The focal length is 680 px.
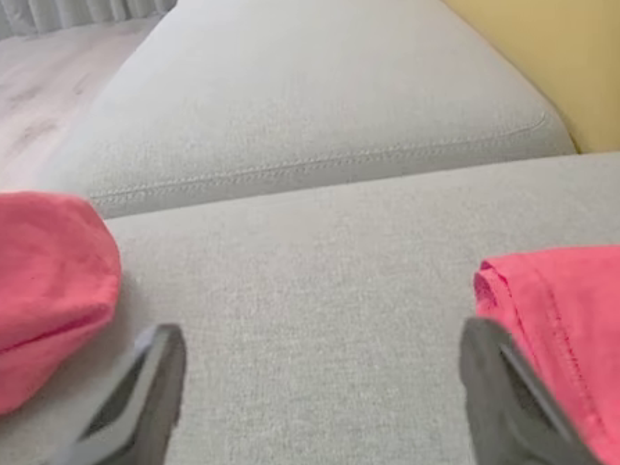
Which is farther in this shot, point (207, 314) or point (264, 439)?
point (207, 314)

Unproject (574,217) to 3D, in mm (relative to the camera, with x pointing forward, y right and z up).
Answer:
(394, 152, 8)

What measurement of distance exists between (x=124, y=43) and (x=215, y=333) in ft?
9.875

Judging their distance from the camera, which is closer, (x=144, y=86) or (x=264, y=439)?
(x=264, y=439)

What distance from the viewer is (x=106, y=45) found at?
316.3 centimetres

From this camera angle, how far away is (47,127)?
214.7cm

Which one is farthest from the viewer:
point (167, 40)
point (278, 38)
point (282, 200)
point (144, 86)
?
point (167, 40)

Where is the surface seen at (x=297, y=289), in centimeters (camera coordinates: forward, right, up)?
(35.4, -0.7, -3.0)

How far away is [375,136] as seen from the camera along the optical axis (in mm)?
651

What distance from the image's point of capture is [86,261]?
12.70 inches

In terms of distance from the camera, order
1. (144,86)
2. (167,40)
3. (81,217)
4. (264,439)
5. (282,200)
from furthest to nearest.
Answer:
1. (167,40)
2. (144,86)
3. (282,200)
4. (81,217)
5. (264,439)

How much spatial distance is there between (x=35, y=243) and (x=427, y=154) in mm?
411

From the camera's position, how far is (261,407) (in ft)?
0.909

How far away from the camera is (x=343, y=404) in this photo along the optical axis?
27.3cm

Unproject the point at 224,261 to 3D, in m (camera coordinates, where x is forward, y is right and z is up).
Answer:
(0.391, -0.049, -0.017)

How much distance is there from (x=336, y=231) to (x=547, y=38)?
18.73 inches

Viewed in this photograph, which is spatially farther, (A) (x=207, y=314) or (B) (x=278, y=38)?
(B) (x=278, y=38)

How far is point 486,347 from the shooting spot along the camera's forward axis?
97 mm

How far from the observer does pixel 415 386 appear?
0.911ft

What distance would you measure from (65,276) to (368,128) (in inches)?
16.08

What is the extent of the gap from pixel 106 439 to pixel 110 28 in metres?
3.782

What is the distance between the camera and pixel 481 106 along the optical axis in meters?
0.680

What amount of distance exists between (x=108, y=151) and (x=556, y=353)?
54.9cm
